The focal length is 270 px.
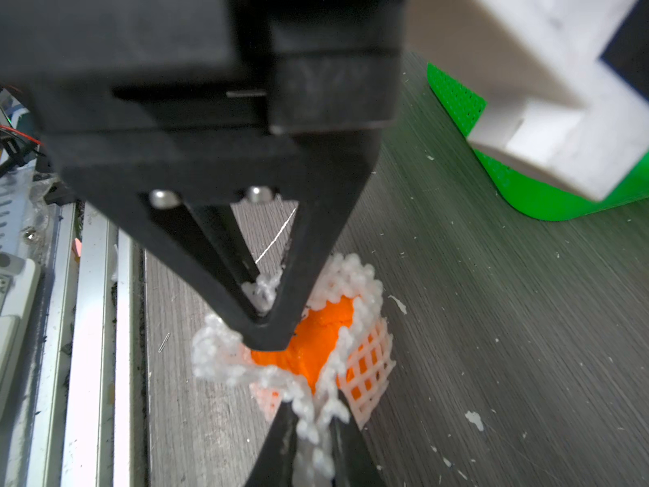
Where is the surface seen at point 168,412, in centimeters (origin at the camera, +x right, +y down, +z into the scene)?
(-10.0, 10.0, 17.0)

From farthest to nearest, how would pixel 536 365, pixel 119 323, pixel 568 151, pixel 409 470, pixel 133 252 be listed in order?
pixel 133 252 → pixel 119 323 → pixel 536 365 → pixel 409 470 → pixel 568 151

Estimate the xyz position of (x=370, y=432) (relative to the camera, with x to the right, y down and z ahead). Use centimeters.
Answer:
(2.7, 10.4, 16.1)

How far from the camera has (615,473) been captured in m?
0.151

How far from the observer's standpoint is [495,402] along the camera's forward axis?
0.166m

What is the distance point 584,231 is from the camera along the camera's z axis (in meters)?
0.214

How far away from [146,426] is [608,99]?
24.9 cm

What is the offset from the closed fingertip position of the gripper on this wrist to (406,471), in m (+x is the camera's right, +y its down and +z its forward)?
(0.047, 0.068, 0.058)

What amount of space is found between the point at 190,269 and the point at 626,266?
0.284 metres

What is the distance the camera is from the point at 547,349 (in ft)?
0.585

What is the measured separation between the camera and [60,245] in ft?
0.735

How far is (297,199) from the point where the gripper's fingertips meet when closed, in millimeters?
71

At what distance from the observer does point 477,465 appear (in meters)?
0.153

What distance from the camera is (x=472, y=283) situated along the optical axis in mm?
198

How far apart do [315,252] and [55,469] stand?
22.0 centimetres

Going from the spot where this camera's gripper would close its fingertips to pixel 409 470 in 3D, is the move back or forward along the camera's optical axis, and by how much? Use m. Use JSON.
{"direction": "forward", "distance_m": 0.058}

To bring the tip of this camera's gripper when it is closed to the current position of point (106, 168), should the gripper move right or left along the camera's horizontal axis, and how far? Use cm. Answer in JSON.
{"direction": "left", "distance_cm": 4.0}

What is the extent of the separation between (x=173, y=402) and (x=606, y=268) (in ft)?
1.020

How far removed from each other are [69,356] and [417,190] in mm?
291

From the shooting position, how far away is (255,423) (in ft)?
0.544

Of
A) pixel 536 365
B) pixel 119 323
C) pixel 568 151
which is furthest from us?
pixel 119 323

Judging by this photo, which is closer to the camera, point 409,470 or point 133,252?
point 409,470

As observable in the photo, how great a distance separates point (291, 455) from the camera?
6.4 cm

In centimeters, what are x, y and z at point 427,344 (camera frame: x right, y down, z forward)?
(6.8, 6.2, 18.2)

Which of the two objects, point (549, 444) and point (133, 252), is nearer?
point (549, 444)

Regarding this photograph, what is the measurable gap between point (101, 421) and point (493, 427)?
0.790 ft

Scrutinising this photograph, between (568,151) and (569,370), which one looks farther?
(569,370)
